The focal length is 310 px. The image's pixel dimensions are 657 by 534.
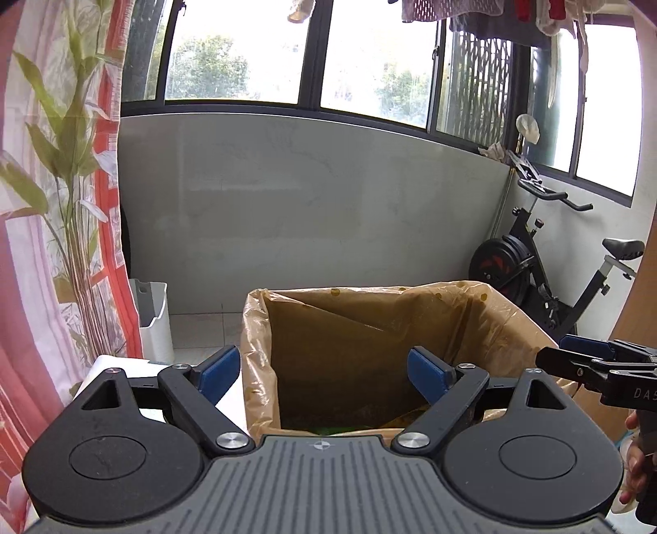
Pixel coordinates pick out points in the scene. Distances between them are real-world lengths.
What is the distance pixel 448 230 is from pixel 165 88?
1.753 meters

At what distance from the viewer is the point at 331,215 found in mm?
1512

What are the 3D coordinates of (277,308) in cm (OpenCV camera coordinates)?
(-4.7, 3.3, 32.3)

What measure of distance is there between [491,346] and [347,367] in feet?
0.605

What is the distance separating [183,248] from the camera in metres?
1.356

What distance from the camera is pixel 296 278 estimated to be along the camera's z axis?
1.613 metres

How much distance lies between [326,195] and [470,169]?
3.046 feet

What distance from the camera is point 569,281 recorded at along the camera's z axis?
1321 millimetres

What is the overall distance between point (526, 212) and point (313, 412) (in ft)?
5.210

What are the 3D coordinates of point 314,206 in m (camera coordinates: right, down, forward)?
(-0.035, -0.343, 1.463)

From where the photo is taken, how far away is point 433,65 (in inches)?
55.67

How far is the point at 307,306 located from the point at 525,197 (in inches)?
69.14

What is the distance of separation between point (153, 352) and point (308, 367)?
27.93 inches

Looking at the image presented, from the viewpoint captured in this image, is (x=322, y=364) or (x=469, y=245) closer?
(x=322, y=364)

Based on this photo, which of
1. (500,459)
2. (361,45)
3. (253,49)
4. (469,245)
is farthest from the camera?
(469,245)

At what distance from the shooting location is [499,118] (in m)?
1.741

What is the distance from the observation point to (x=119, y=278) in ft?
2.049

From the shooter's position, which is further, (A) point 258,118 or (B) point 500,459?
(A) point 258,118

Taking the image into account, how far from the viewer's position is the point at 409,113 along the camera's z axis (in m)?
1.527

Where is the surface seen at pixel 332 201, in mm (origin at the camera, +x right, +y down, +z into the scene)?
(51, -372, 1478)

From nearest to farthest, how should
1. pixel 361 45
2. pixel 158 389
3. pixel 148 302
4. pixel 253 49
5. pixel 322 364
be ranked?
pixel 158 389, pixel 322 364, pixel 148 302, pixel 253 49, pixel 361 45

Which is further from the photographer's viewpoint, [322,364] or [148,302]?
[148,302]

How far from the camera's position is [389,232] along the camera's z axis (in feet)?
5.415
